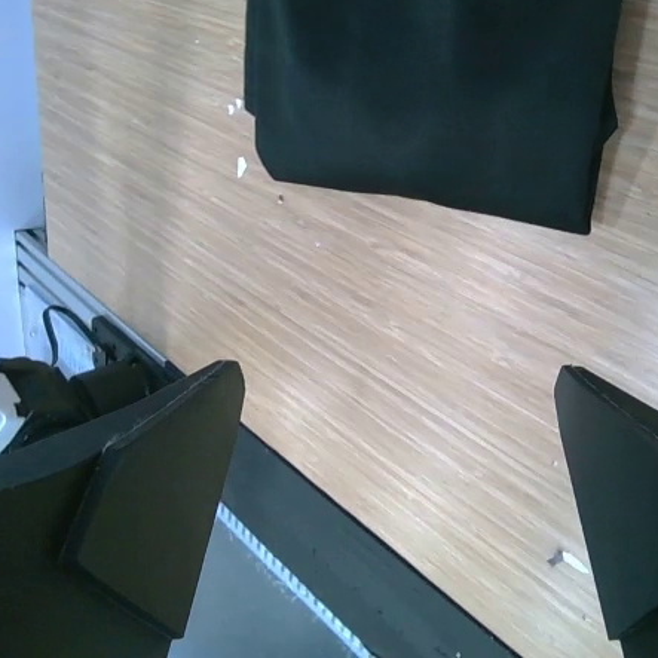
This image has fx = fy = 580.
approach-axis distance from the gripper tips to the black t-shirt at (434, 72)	20.1 cm
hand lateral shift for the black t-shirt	right by 1.6 cm
